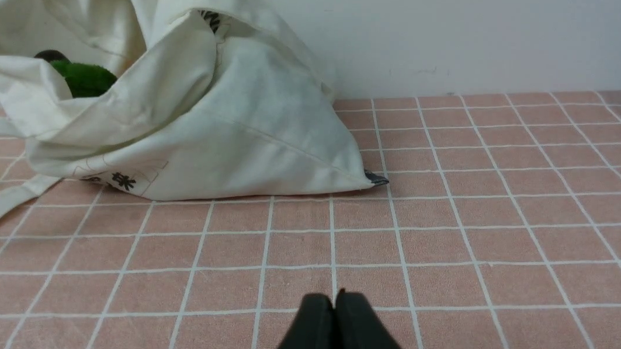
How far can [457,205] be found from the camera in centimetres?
44.2

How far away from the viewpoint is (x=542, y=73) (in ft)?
1.98

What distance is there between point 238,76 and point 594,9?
1.302 feet

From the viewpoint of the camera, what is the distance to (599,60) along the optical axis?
594 millimetres

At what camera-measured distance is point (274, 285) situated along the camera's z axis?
37.1 cm

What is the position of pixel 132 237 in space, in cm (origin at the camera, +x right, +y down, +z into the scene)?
(-14.1, 5.0, 42.0)

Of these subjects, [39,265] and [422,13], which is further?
[422,13]

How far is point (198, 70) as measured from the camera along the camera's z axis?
14.89 inches

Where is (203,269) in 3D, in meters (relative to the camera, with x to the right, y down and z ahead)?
(-0.079, 0.070, 0.386)

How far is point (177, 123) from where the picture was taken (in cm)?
38.1

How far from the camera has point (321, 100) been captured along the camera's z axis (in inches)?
17.16

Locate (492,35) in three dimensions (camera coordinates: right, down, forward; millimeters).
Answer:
(195, -149, 573)

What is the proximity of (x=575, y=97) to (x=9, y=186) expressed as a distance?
1.938ft

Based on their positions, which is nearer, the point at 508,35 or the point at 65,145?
the point at 65,145

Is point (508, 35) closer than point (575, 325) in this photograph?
No

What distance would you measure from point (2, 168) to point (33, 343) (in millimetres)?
240

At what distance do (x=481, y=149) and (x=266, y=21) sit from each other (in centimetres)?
24.2

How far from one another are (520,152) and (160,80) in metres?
0.34

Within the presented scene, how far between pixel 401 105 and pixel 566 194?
213 millimetres

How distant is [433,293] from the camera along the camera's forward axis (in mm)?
359

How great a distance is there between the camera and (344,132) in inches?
17.47
